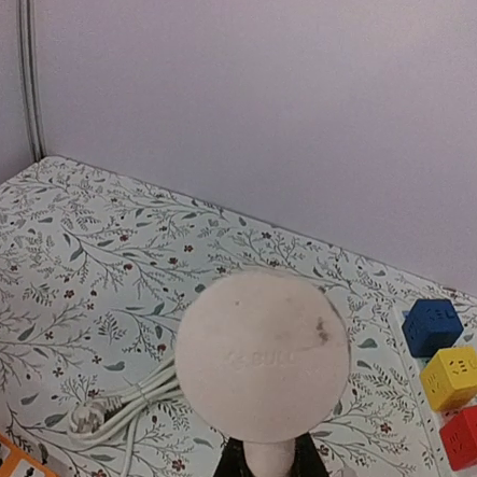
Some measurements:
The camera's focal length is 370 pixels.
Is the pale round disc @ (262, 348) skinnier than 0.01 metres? no
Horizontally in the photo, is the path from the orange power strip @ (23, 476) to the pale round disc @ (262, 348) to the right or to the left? right
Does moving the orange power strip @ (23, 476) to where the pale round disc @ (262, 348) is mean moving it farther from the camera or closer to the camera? closer
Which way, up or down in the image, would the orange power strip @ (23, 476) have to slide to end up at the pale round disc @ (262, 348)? up
